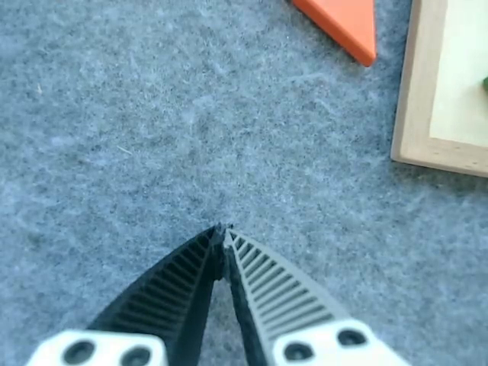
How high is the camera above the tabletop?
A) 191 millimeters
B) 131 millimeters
B
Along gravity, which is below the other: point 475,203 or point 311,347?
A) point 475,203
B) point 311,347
A
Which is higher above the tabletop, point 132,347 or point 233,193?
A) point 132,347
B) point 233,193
A
